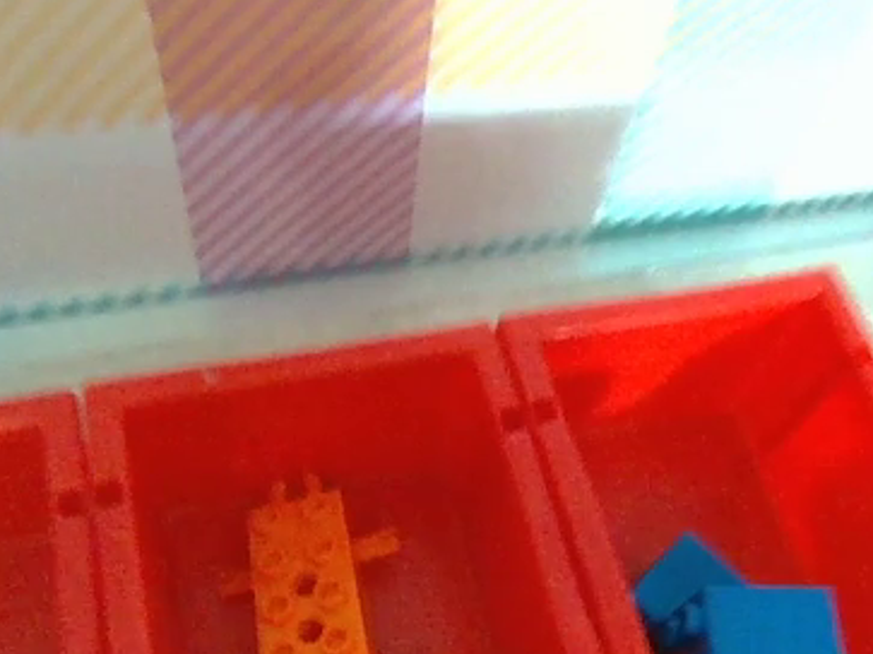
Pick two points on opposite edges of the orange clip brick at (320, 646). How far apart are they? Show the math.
Physical size ≈ 3.1 cm
Opposite edges: (260, 653), (367, 641)
Size in the image = √((367 - 260)² + (653 - 641)²) = 108 px
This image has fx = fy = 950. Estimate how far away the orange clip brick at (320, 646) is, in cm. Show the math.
Distance from the camera = focal length · physical size / size in the image = 950 · 3.1 / 108 = 27.3 cm
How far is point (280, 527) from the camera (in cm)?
30.0
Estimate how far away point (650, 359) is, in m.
0.32
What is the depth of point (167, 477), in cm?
28.9
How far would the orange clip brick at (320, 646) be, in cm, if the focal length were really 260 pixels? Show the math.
Distance from the camera = focal length · physical size / size in the image = 260 · 3.1 / 108 = 7.5 cm
